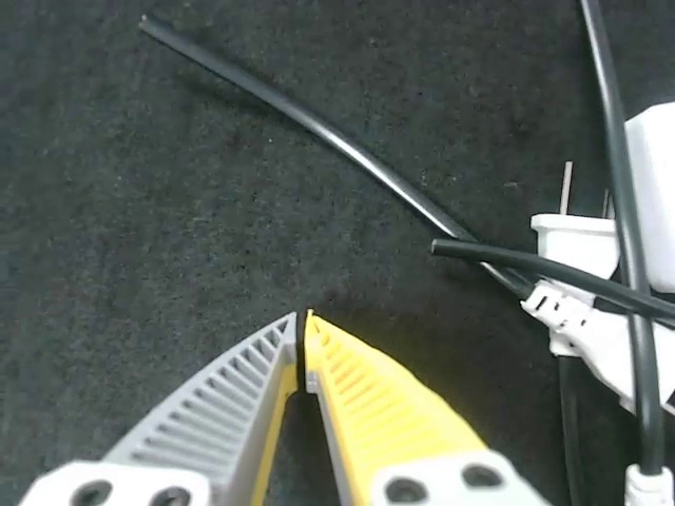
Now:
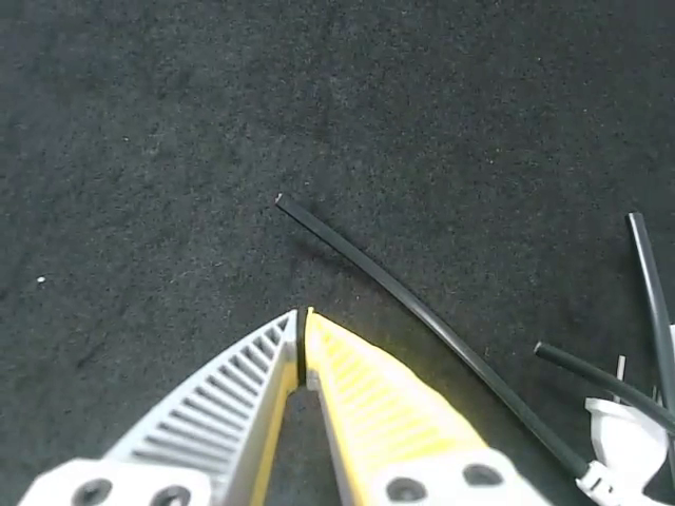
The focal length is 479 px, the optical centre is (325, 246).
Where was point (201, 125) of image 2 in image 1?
out of view
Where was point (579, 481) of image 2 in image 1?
[524, 302]
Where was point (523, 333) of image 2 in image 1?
[464, 154]
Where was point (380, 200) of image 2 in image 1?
[282, 15]
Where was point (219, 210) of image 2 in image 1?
[85, 55]
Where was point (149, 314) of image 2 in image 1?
[27, 195]
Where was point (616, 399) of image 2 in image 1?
[562, 212]
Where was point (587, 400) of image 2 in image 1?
[533, 218]
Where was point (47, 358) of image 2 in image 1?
out of view
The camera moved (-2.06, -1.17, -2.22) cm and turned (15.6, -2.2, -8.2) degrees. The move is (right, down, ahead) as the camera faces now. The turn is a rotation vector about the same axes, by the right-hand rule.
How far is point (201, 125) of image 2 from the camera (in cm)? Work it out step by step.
In image 1: out of view, so can't triangulate
Depth ≈ 19.7 cm
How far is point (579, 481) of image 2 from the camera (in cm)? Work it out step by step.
In image 1: (524, 302)
Lens distortion: small
Without the rotation = (524, 302) rotated by (-15.6, 2.2, 8.2) degrees = (543, 477)
Disparity in x = 543 - 579 = -36 px
Pixels from centre = 543 - 325 = 218 px
Depth = (focal length · move right - pixels from centre · move ahead) / disparity = (479 · (-2.06) - 218 · (-2.22)) / (-36) = (-986.74 - (-483.96)) / (-36) = -502.78 / (-36) = 14.0 cm
